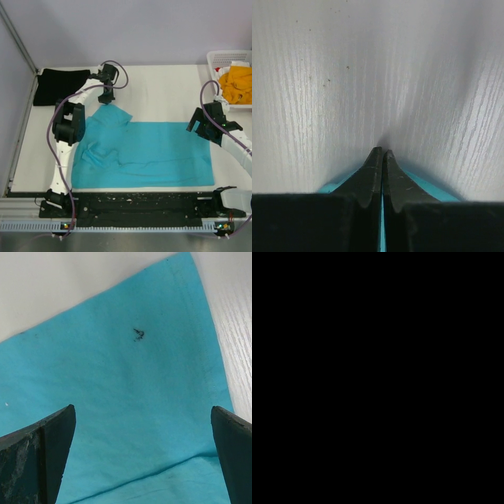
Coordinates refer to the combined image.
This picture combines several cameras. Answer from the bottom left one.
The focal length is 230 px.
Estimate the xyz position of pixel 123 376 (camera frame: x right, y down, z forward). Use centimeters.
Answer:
(-0.2, -0.1, 22.5)

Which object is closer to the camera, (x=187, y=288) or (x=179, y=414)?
(x=187, y=288)

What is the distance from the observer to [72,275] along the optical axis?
0.217m

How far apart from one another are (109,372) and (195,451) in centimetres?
11.7

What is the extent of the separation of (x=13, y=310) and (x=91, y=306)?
0.281ft

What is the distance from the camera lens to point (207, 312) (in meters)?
0.191

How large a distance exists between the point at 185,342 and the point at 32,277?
0.524ft

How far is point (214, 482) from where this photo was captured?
22.4 centimetres

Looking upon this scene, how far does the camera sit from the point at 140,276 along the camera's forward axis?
0.656 ft

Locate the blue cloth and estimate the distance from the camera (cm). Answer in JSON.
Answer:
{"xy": [125, 389], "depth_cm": 22.7}

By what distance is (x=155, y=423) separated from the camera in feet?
0.745

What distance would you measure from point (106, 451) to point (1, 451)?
180mm

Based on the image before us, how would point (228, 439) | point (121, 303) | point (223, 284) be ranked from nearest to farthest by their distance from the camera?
point (228, 439) → point (223, 284) → point (121, 303)

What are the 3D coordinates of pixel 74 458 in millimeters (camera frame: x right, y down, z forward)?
(-58, 91, 263)

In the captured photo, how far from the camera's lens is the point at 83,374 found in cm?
23.6

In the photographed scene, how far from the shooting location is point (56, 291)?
225mm

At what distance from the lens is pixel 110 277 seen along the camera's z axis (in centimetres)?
20.8

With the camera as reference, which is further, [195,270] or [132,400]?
[132,400]
